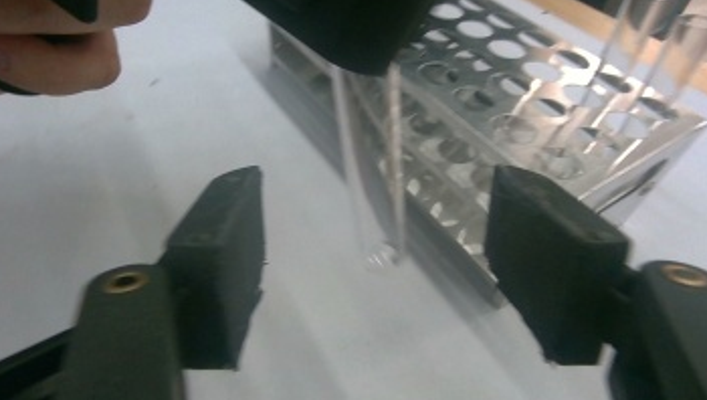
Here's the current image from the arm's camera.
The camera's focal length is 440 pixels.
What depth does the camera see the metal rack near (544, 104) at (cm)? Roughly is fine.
20 cm
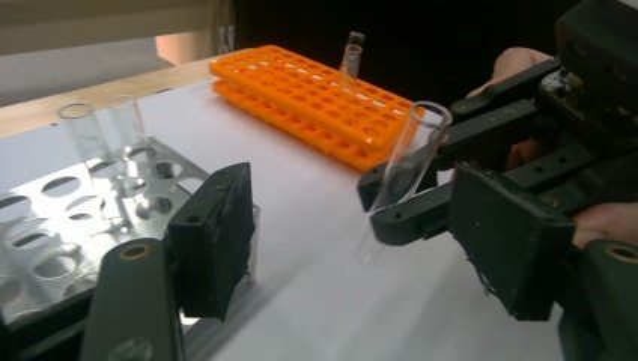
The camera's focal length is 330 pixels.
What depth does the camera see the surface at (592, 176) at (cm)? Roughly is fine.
12 cm
